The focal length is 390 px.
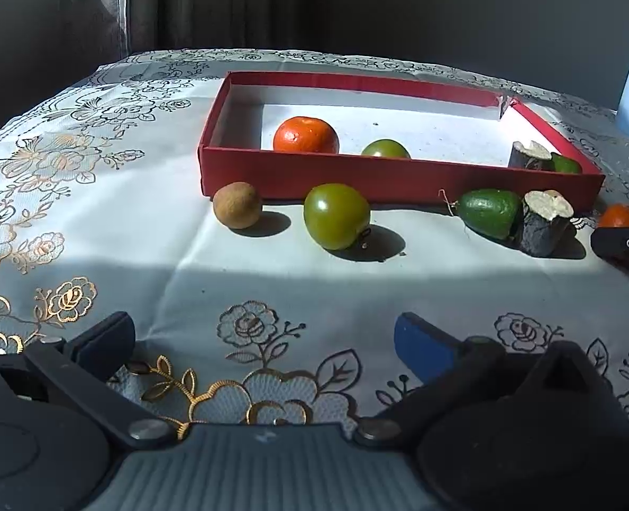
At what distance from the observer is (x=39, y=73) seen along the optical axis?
1.934 ft

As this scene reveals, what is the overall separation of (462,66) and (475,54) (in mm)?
68

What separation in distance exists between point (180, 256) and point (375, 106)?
278mm

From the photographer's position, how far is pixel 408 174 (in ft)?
0.76

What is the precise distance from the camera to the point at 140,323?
154mm

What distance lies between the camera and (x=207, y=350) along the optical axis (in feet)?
0.48

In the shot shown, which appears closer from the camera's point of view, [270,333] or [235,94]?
[270,333]

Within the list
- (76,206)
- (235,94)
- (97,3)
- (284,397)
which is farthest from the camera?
(97,3)

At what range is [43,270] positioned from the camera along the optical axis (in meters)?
0.17

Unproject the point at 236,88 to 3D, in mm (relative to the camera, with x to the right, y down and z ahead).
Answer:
(-74, -164, 357)

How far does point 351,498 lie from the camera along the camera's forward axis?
0.05 meters

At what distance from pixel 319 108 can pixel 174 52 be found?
388 mm

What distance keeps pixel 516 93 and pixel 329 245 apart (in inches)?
22.43

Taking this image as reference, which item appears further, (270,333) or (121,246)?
(121,246)

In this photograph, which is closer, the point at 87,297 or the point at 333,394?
the point at 333,394

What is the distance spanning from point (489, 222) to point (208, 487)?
21.6cm

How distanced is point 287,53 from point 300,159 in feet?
1.53

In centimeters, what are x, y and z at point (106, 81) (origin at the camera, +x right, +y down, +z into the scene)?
(-28.0, -23.6, 44.4)

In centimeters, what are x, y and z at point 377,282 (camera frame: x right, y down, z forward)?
(3.1, 1.3, 19.0)

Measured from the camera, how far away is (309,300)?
0.18m

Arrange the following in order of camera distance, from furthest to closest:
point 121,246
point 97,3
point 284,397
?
1. point 97,3
2. point 121,246
3. point 284,397

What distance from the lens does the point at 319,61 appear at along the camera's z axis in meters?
0.56

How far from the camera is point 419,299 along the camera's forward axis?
7.17 inches
